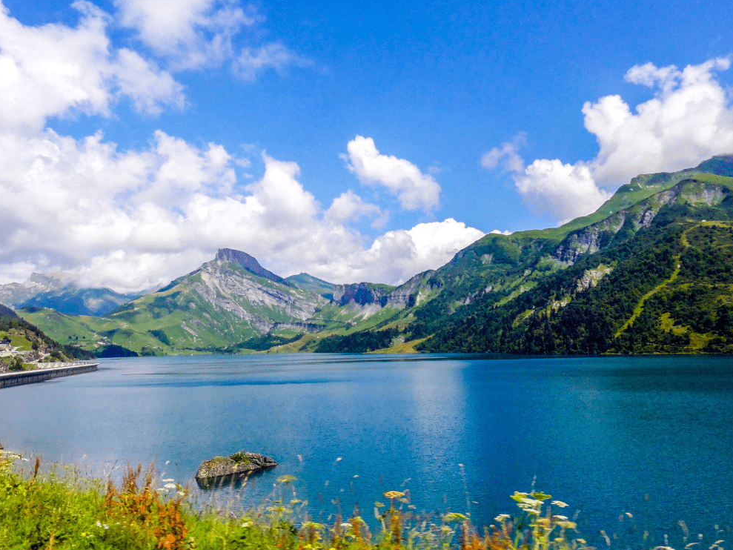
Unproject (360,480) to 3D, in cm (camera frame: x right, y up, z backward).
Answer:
(-41, -1796, -3802)

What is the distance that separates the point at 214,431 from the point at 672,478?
5603 centimetres

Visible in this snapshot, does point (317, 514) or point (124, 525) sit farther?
point (317, 514)

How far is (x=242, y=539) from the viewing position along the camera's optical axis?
866cm

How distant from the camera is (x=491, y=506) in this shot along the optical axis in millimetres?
30007

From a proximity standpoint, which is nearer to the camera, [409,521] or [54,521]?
[54,521]

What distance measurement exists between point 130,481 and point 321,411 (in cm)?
7196

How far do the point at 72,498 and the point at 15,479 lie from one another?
78.4 inches

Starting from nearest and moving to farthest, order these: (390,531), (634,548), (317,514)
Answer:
(390,531) → (634,548) → (317,514)

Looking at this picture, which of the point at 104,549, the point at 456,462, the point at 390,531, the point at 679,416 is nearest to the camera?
the point at 104,549

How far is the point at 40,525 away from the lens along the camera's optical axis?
8.67 m

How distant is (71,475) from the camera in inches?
685

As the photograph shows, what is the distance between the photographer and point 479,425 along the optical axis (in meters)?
59.4

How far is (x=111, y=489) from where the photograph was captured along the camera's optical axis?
9.82 meters

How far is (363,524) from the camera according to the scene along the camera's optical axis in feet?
31.3

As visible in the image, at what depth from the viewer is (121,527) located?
8597 millimetres

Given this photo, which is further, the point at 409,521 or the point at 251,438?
the point at 251,438

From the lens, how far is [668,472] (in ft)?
116

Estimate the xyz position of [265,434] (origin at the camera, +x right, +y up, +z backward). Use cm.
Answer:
(-1353, -2201, -6080)

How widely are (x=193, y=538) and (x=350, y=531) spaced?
162 inches

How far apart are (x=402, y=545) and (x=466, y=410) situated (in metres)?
68.3

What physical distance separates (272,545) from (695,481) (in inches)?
1507

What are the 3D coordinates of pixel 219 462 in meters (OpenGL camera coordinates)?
(-14.14, -18.40, -43.71)
